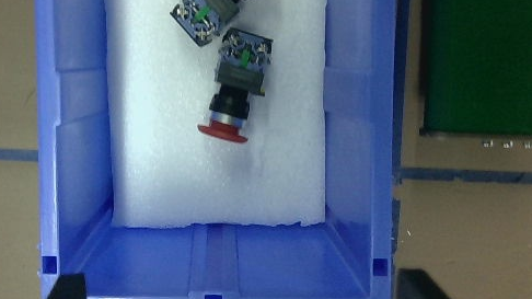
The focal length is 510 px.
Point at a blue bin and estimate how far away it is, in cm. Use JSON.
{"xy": [324, 269], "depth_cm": 32.2}
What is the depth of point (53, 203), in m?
0.286
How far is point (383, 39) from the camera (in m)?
0.276
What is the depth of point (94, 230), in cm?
36.8
